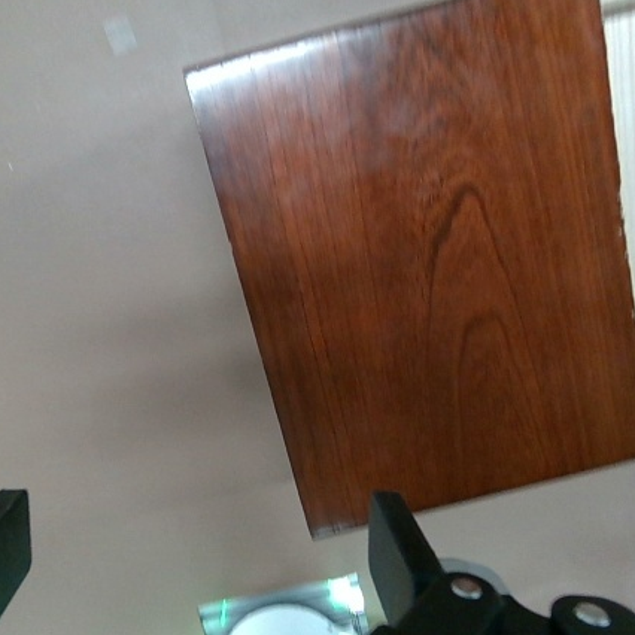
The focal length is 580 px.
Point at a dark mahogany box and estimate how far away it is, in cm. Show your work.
Location: (427, 236)
Edge pixels: (389, 14), (513, 487)
Apparent size = √((513 − 389)² + (487 − 14)²) = 489 px
Real size ≈ 34.1 cm
Depth = focal length × real size ÷ apparent size = 580 × 34.1 ÷ 489 = 40.4 cm
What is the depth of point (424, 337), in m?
0.397
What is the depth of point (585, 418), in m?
0.411
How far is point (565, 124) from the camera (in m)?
0.363
